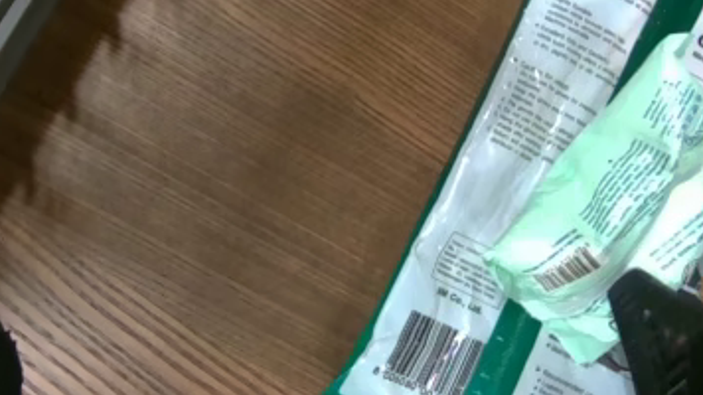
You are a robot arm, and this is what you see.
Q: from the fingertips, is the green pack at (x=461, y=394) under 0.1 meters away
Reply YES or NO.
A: NO
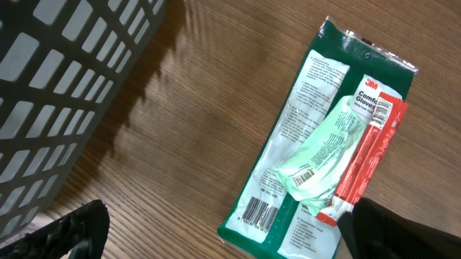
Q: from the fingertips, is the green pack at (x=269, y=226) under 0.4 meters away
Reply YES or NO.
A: YES
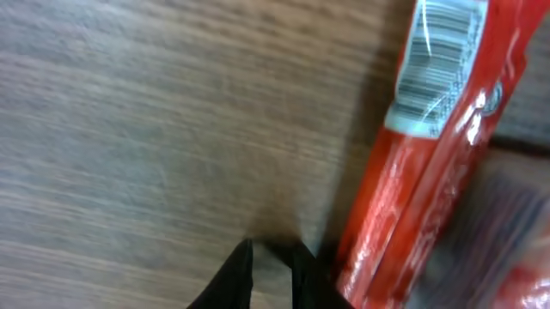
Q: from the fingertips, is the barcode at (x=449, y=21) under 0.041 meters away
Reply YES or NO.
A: NO
